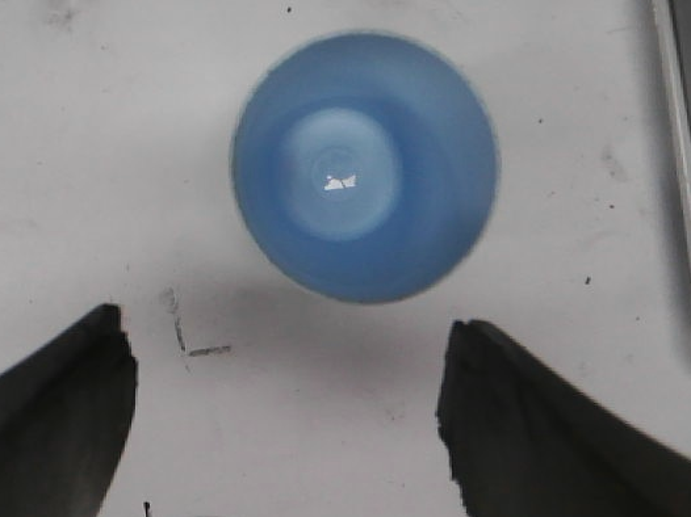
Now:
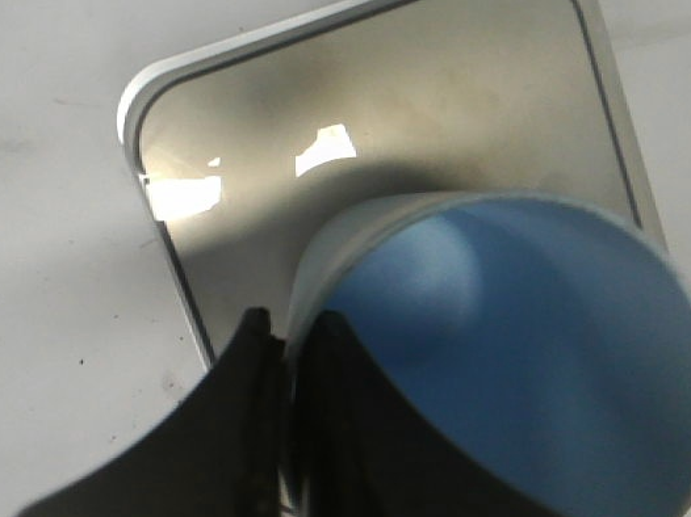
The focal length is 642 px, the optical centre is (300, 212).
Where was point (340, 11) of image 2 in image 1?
out of view
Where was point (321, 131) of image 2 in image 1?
out of view
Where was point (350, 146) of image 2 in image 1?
out of view
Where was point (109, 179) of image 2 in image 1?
out of view
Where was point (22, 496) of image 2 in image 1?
hidden
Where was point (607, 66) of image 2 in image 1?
out of view
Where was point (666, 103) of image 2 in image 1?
out of view
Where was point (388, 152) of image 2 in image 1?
out of view
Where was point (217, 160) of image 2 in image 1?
out of view
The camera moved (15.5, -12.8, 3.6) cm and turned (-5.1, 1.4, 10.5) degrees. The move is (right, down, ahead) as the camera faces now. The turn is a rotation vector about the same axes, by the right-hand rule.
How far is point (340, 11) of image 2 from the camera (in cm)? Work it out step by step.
In image 1: out of view, so can't triangulate
Estimated depth ≈ 18.1 cm
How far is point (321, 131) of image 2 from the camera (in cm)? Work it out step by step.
In image 1: out of view, so can't triangulate
Estimated depth ≈ 18.3 cm
